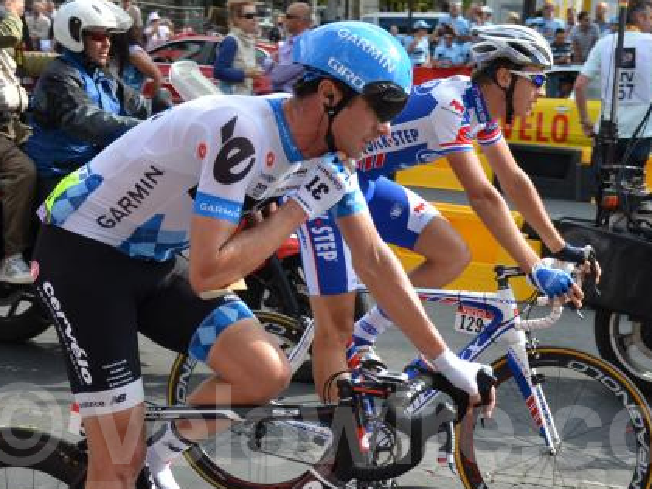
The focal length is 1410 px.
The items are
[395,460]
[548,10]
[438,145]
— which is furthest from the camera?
[548,10]

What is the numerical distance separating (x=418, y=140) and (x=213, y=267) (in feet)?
8.56

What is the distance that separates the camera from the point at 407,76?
3553 mm

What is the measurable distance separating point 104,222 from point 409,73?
0.89 metres

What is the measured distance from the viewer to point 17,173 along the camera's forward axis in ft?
25.1

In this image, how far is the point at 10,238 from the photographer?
7604 millimetres

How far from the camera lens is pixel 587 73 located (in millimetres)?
12752

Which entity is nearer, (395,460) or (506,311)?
(395,460)

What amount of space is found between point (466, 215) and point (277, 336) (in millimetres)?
4732

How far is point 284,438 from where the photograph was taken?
14.4 ft

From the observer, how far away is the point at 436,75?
21.0 m

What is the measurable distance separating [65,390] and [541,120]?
36.0 feet

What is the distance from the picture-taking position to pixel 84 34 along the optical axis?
24.3ft

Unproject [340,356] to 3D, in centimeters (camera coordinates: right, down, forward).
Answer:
(6, 44, 547)

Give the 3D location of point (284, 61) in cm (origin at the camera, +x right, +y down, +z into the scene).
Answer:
(-10, -47, 360)

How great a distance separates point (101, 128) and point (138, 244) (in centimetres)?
366

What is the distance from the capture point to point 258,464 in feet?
17.8

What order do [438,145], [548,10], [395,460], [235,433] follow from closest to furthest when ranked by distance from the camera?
[395,460], [235,433], [438,145], [548,10]

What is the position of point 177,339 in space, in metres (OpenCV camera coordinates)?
(-0.42, 0.27, 4.00)

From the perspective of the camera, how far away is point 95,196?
147 inches

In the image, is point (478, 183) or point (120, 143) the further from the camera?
point (478, 183)

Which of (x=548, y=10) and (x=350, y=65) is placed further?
(x=548, y=10)

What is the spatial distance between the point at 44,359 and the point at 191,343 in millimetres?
3971
